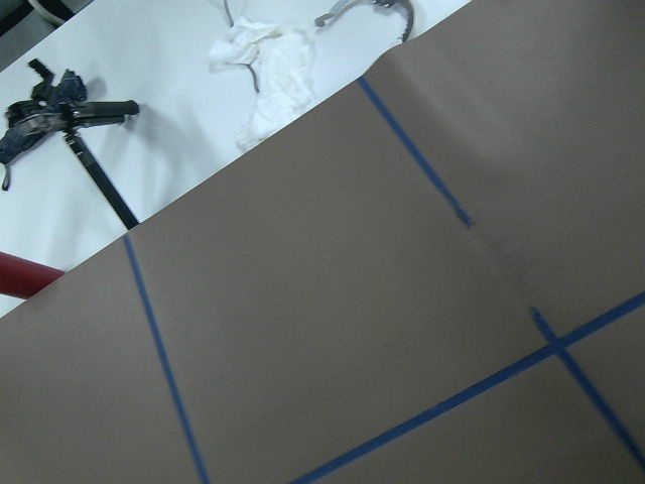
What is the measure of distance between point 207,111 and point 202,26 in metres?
0.191

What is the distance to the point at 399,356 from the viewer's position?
49.0cm

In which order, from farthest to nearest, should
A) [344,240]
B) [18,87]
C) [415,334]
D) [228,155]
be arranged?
[18,87], [228,155], [344,240], [415,334]

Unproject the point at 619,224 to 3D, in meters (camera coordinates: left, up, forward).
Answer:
(-0.289, 0.020, 0.456)

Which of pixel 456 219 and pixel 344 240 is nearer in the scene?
pixel 456 219

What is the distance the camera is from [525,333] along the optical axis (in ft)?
1.497

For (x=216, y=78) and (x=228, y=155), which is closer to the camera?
(x=228, y=155)

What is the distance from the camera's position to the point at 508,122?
20.59 inches

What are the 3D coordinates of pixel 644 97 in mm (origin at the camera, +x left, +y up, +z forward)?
(-333, 153, 483)

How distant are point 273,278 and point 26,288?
0.407 meters

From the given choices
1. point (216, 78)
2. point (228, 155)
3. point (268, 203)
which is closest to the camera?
point (268, 203)

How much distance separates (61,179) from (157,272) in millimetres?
421

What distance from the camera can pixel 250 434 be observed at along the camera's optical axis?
1.704 feet

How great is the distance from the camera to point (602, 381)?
1.393ft

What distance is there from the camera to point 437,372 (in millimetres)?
473

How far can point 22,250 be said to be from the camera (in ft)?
2.869

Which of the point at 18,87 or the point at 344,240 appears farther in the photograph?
the point at 18,87

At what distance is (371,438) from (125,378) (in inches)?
12.69

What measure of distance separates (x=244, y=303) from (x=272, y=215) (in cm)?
11.4

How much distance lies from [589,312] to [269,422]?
34.5cm

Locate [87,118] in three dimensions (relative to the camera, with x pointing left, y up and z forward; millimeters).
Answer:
(377, 202, 748)

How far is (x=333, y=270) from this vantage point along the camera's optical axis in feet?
1.778

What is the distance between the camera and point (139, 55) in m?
0.912
